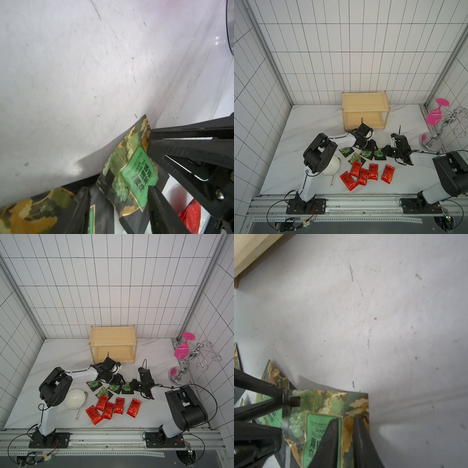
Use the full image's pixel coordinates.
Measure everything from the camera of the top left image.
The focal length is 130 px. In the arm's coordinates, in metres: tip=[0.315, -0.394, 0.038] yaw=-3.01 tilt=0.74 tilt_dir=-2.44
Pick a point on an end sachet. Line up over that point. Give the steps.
End sachet: at (132, 178)
Where the gripper would land: (105, 183)
Offset right in the picture ~ 0.023 m
Offset up in the picture ~ 0.000 m
Picture right, in the arm's axes = (cos(yaw), sin(yaw)) = (cos(-3.01), sin(-3.01)) = (-0.991, -0.131)
Picture up, in the arm's axes = (-sin(yaw), cos(yaw)) = (0.131, -0.991)
Move = offset right * picture right + offset up * picture up = 0.023 * (-0.991, -0.131) + 0.000 * (0.131, -0.991) = (-0.023, -0.003) m
New position = tip + move = (0.315, -0.394) + (-0.023, -0.003) = (0.292, -0.397) m
Length of the move = sqrt((-0.023)**2 + (-0.003)**2) = 0.023 m
Lined up to begin with (within 0.02 m)? 0.023 >= 0.02, so no
